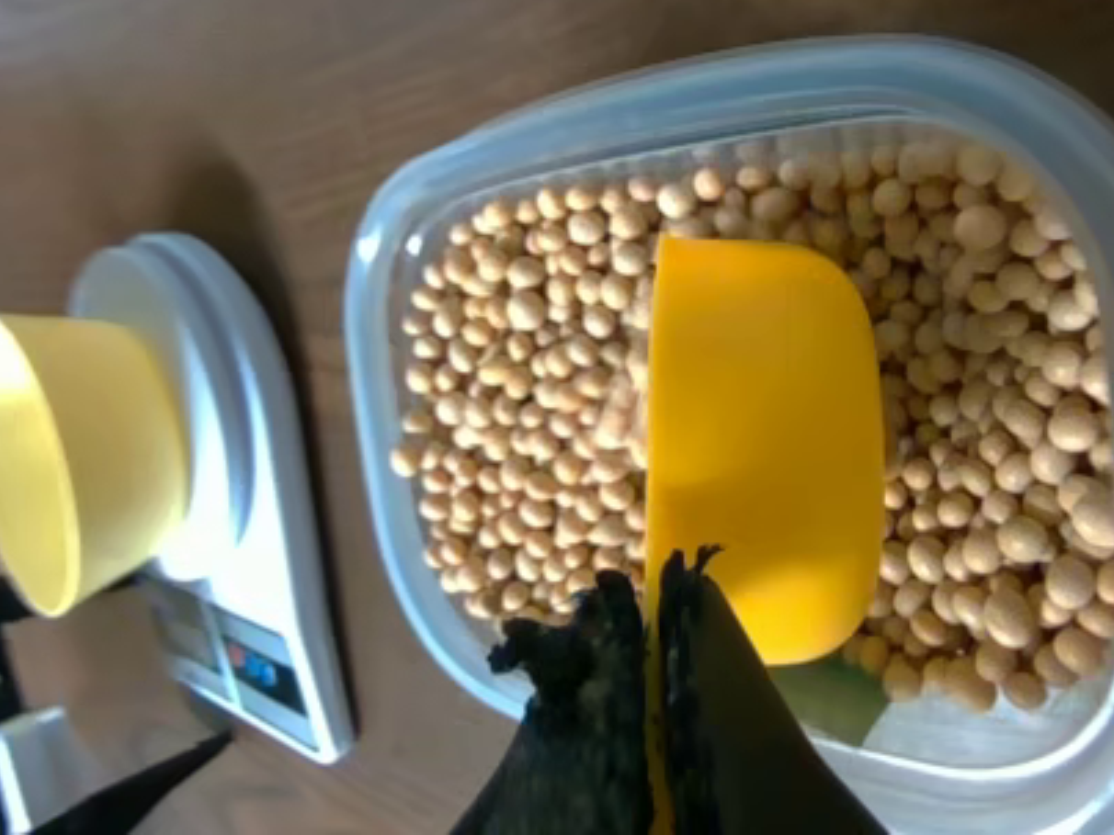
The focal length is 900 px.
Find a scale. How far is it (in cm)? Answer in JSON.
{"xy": [230, 577], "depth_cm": 37.5}
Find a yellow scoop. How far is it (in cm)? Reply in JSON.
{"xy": [762, 348], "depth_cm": 12.2}
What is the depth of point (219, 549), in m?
0.355
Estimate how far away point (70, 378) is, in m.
0.315
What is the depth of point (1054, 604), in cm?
13.3
